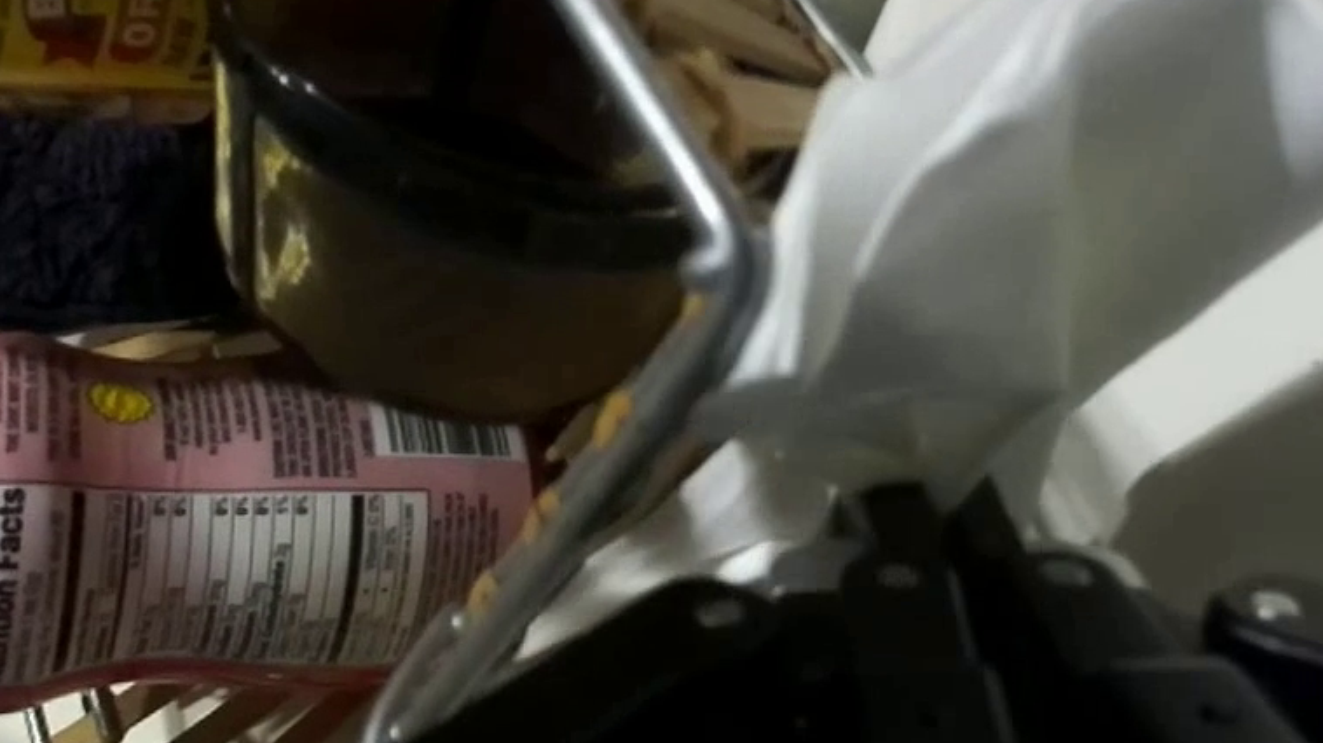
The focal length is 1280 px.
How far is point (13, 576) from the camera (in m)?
0.212
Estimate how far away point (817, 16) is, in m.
0.219
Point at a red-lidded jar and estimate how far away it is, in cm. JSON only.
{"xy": [107, 522], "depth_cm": 22.1}
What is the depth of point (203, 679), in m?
0.245
